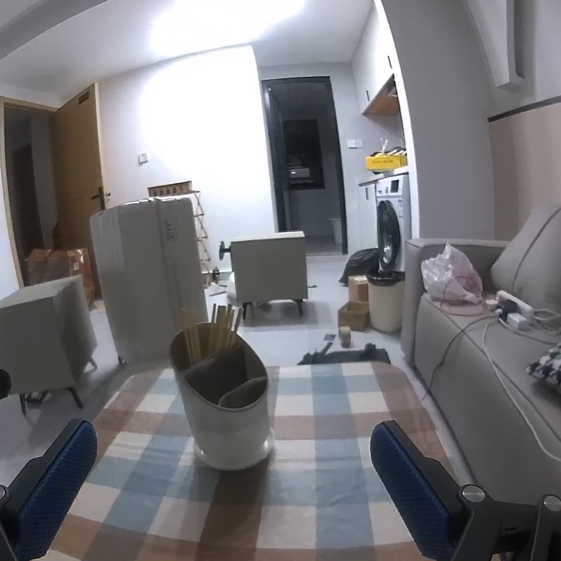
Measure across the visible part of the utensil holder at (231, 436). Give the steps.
True size: about 11.0 cm
Edge pixels: (184, 407), (268, 385)
Size in the image = sqrt((268 - 184)^2 + (407 - 385)^2) = 87 px
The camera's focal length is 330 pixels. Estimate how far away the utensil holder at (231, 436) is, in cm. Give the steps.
Distance from the camera = focal length * true size / size in the image = 330 * 11.0 / 87 = 41.7 cm
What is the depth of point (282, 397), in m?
0.578
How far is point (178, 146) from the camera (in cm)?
273.7
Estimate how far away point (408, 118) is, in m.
1.297
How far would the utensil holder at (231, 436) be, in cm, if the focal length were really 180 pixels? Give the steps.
Distance from the camera = focal length * true size / size in the image = 180 * 11.0 / 87 = 22.8 cm
